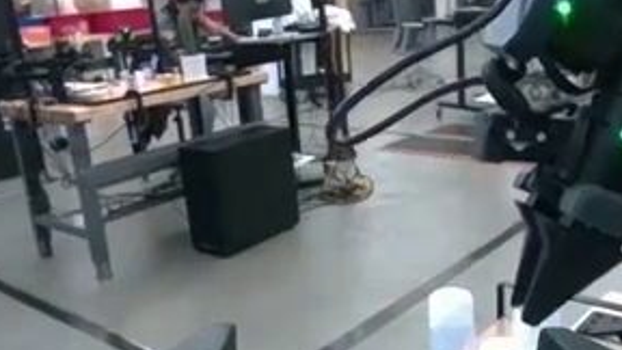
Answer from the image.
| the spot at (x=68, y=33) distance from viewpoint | 427 cm |
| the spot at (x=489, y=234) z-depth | 361 cm |
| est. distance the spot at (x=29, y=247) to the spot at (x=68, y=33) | 128 cm |
